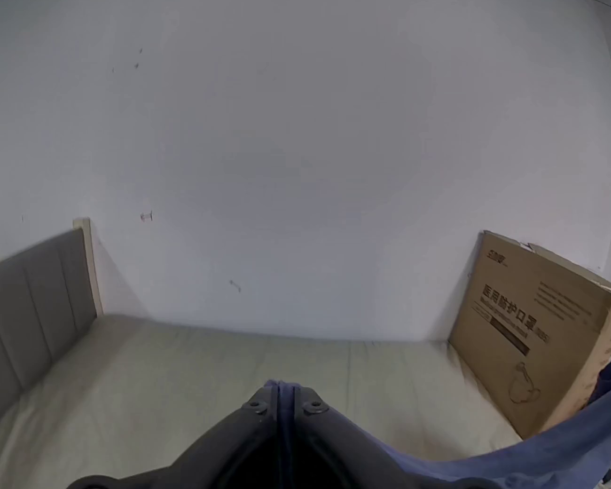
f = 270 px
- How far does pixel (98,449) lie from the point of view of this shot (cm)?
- 34 centimeters
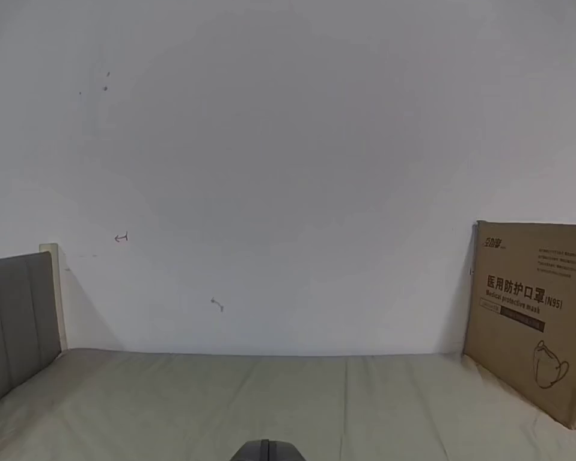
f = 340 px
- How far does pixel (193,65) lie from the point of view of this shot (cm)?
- 109 centimeters
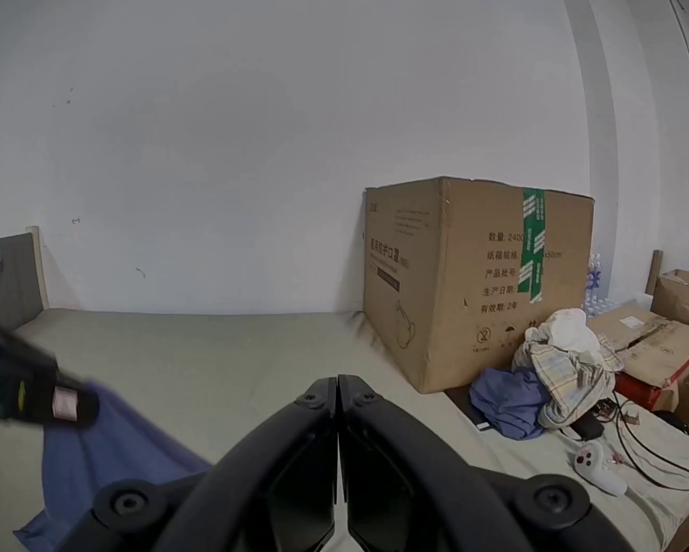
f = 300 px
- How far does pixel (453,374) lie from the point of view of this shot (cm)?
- 67 centimeters
